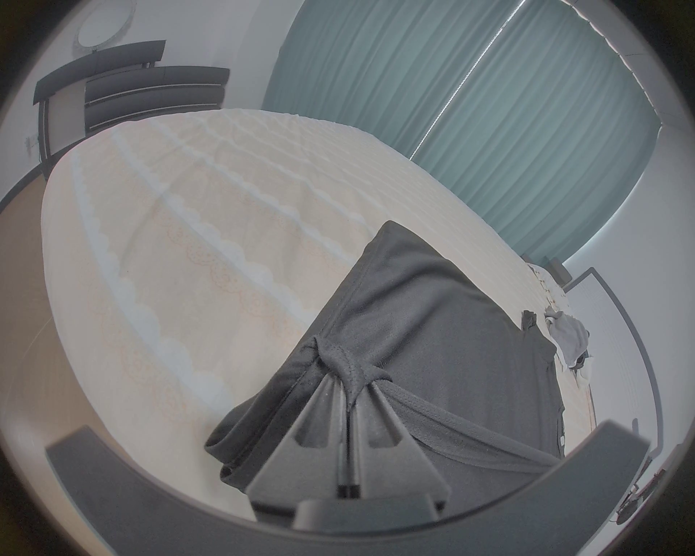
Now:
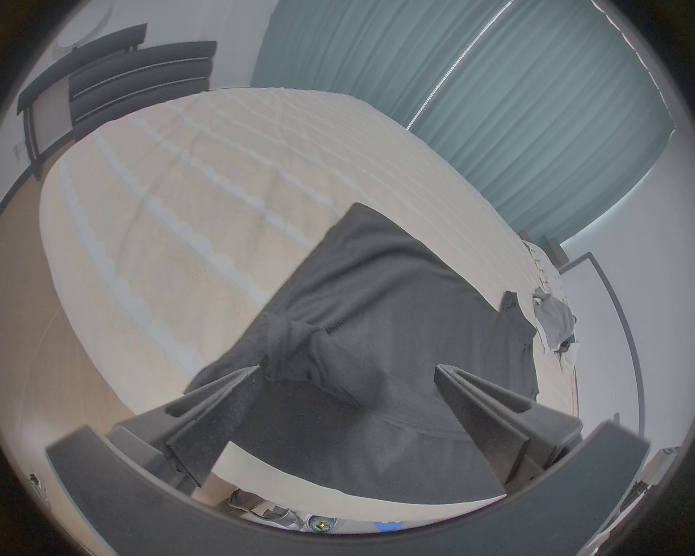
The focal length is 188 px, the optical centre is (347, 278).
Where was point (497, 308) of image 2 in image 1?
[521, 328]
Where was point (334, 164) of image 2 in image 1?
[359, 185]
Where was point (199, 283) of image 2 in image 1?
[228, 294]
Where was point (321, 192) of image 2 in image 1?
[353, 209]
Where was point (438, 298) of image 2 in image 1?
[474, 317]
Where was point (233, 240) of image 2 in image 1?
[268, 249]
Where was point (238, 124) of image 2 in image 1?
[261, 140]
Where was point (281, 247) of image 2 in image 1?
[321, 261]
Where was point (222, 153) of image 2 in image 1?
[249, 163]
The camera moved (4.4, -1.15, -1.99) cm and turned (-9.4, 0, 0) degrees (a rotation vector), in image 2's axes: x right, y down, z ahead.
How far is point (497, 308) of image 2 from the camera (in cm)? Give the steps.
In image 1: (521, 328)
Lens distortion: too large to triangulate
Depth by eye ≈ 35.0 cm
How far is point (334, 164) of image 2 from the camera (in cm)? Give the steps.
In image 1: (359, 185)
Lens distortion: too large to triangulate
Depth by eye ≈ 30.6 cm
